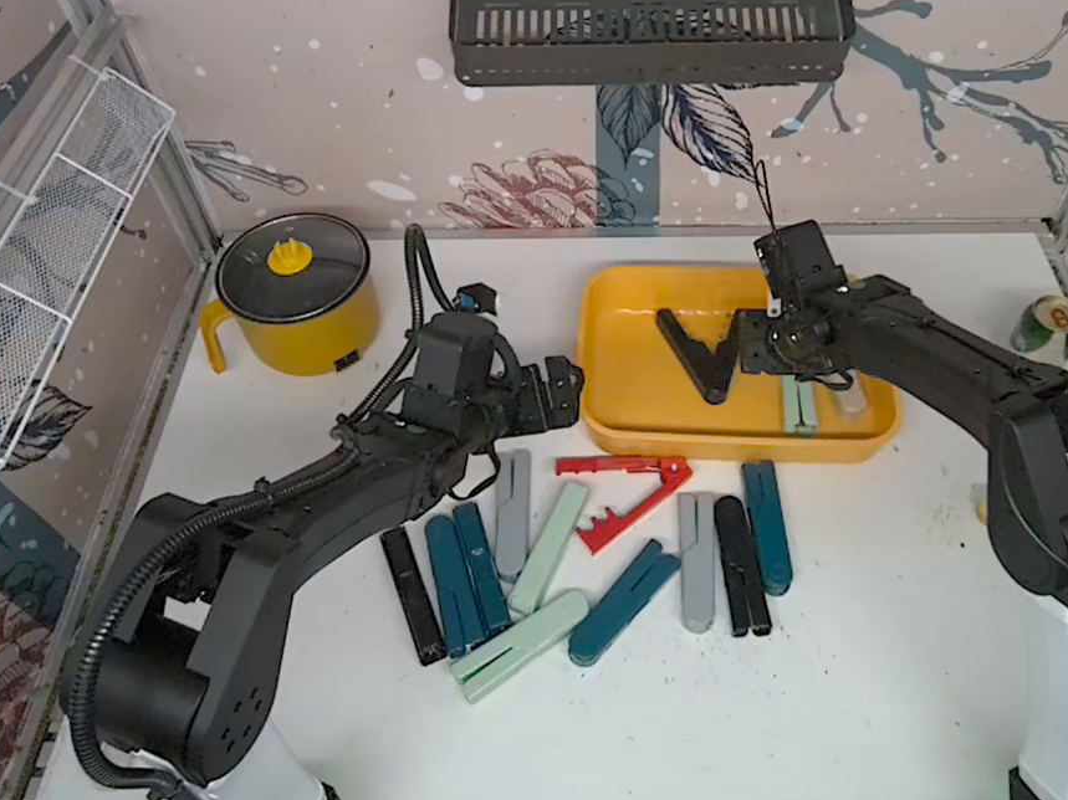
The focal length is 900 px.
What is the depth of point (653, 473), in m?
0.999
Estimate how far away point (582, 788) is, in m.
0.800
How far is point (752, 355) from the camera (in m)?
0.928
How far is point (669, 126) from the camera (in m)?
1.164
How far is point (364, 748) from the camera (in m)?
0.821
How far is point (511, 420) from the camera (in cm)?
82.6
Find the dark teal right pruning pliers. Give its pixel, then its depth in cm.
(764, 502), 95.1 cm
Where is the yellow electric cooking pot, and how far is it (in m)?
(296, 286), 1.032 m
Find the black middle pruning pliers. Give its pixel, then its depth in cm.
(746, 600), 88.7 cm
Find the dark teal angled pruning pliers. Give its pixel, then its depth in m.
(652, 565), 0.910 m
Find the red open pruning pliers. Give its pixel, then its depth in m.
(609, 529), 0.939 m
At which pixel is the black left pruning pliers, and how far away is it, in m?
(405, 568), 0.900 m
